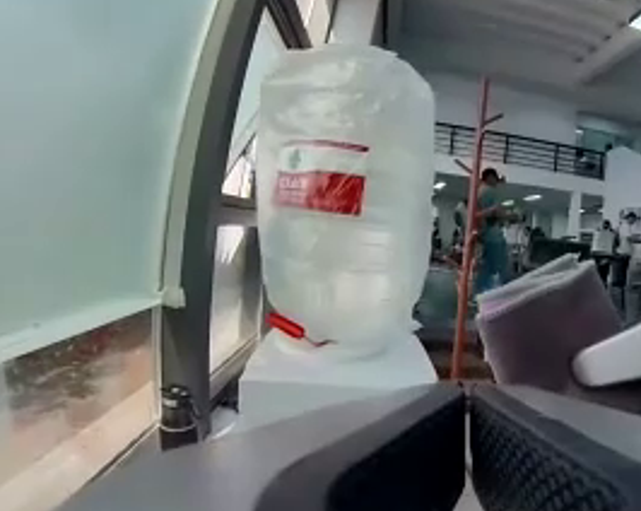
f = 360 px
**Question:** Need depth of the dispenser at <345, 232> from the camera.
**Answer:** 515 millimeters

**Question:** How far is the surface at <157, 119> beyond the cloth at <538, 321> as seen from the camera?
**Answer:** 744 millimeters

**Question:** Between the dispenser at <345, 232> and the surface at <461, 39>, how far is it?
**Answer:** 3140 millimeters

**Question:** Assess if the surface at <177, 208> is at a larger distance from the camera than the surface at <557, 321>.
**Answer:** Yes

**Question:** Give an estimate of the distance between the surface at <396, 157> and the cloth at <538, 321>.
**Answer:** 375 millimeters

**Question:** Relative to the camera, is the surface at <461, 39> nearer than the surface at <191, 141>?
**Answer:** No

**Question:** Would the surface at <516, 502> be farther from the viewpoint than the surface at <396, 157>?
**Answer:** No

